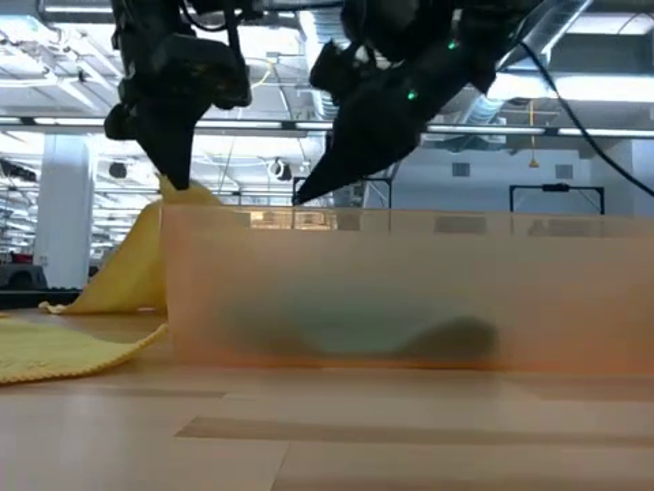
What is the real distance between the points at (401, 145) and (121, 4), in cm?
26.7
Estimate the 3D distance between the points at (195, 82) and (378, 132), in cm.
17.1
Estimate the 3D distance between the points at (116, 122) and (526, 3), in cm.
39.0
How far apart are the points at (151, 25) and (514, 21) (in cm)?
31.2
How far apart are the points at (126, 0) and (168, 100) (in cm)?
9.6
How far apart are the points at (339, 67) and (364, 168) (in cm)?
8.6
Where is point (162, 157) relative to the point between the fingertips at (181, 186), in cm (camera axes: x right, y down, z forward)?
-1.1, -2.3, -1.4
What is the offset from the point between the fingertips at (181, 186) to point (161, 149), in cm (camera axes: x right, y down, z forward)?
-1.0, -2.9, -1.9
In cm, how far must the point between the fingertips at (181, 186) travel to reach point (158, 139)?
4.4
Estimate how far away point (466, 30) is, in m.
0.420
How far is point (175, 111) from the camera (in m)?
0.388
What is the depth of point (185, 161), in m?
0.392
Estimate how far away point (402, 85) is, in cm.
39.6
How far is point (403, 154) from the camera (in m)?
0.337
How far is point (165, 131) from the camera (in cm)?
37.8
